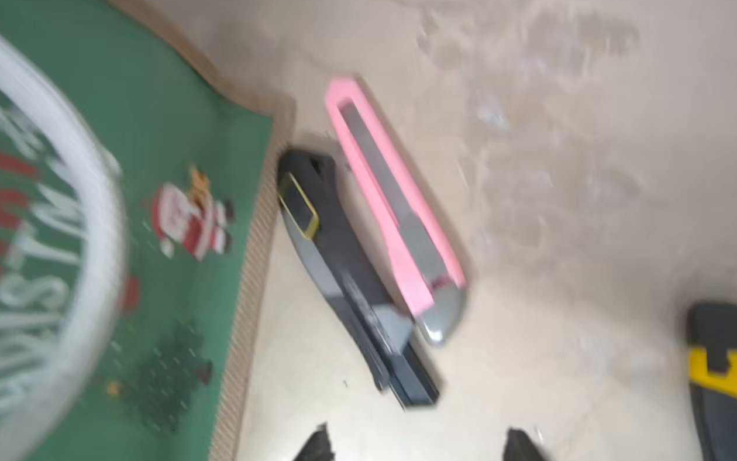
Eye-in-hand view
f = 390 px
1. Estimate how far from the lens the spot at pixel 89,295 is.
The camera is separated from the spot at pixel 89,295 by 15.5 centimetres.
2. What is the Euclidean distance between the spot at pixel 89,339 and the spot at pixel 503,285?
The actual distance between the spot at pixel 89,339 and the spot at pixel 503,285 is close to 17.8 centimetres.
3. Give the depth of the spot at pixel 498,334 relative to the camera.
In this image, the depth of the spot at pixel 498,334 is roughly 20.2 centimetres.
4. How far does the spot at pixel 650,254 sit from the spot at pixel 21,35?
A straight line from the spot at pixel 21,35 to the spot at pixel 650,254 would be 27.4 centimetres long.
